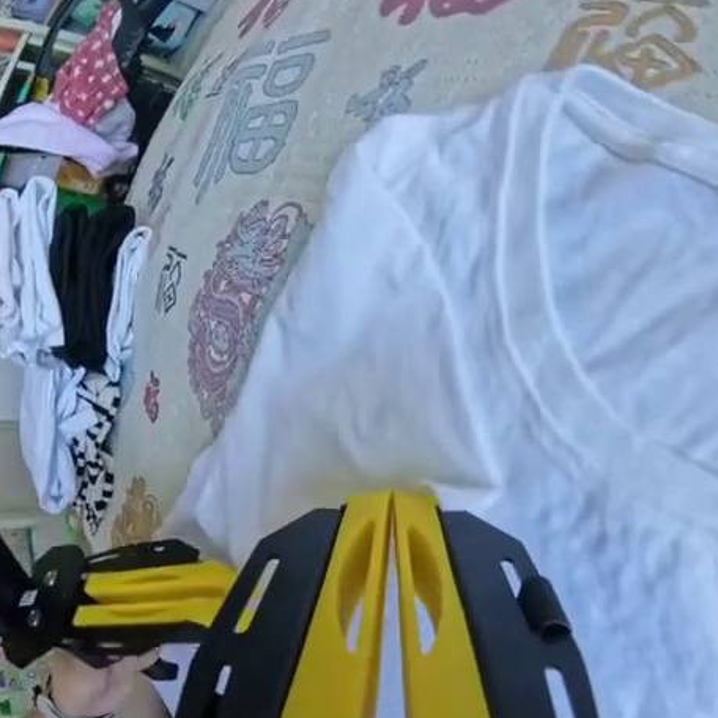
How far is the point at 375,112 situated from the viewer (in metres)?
0.247

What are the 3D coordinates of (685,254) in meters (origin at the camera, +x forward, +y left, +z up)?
(0.114, -0.096, 0.039)

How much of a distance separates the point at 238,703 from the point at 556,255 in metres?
0.155

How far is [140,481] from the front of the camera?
0.411m

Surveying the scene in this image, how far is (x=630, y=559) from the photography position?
0.348ft

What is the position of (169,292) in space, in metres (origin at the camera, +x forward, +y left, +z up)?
(0.400, 0.173, 0.069)

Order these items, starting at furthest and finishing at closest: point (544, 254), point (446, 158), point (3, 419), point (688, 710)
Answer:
point (3, 419) → point (446, 158) → point (544, 254) → point (688, 710)

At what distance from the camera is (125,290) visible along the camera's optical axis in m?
0.472

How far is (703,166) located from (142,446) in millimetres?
464

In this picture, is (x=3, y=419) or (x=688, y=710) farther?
(x=3, y=419)

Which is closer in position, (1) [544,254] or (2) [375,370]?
(1) [544,254]

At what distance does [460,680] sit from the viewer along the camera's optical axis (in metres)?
0.057

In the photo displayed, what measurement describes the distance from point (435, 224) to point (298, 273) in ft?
0.261

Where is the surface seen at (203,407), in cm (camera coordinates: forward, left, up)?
(31.2, 11.2, -3.0)

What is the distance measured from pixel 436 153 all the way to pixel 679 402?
0.145 meters

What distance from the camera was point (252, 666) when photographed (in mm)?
61

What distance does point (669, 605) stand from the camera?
0.094 meters

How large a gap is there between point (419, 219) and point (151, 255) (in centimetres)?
36.0

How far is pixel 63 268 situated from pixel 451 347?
43.8cm

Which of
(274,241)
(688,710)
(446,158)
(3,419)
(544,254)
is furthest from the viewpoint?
(3,419)

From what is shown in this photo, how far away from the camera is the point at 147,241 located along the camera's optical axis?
0.481 meters

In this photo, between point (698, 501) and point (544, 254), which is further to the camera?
point (544, 254)

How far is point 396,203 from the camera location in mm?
206
